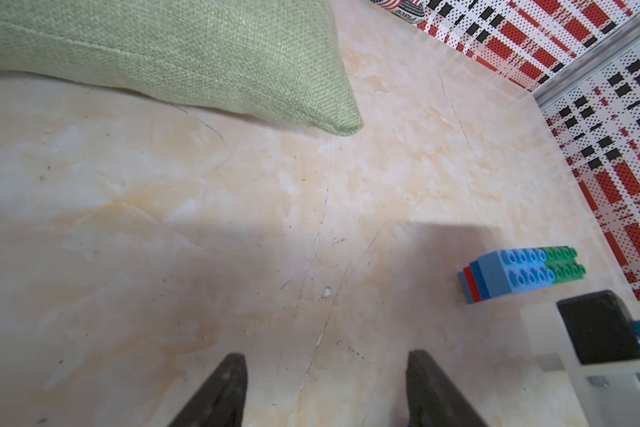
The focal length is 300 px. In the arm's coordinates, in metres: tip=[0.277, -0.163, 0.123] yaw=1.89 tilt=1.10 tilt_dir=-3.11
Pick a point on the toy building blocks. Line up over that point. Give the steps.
Toy building blocks: at (524, 271)
Going straight down, the gripper lands at: (234, 381)
Error right in the picture ~ 0.203 m
Error up in the picture ~ 0.073 m
Picture right, in the arm's axes = (cos(yaw), sin(yaw)) = (cos(1.89), sin(1.89)) = (-0.314, 0.949)
Picture up, in the arm's axes = (-sin(yaw), cos(yaw)) = (-0.949, -0.314)
Move = error right * picture right + error up * picture up = 0.203 * (-0.314, 0.949) + 0.073 * (-0.949, -0.314) = (-0.133, 0.170) m
Goal = tip + move = (0.277, -0.163) + (-0.133, 0.170) = (0.144, 0.007) m
Length of the move = sqrt((-0.133)**2 + 0.170**2) = 0.216 m
Lined up before moving (within 0.02 m)? 0.216 >= 0.02, so no
